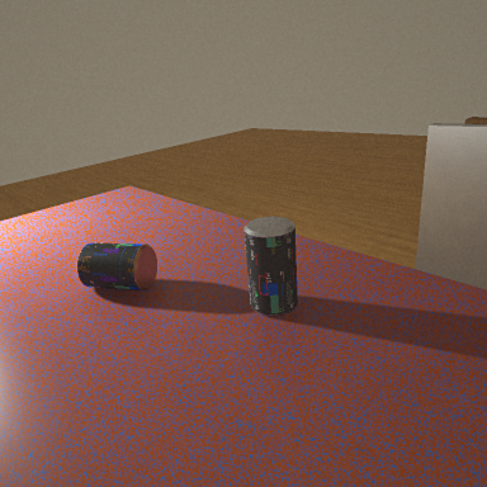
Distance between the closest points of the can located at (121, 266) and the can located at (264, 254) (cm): 17
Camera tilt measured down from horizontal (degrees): 23
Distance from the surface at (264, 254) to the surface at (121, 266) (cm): 23
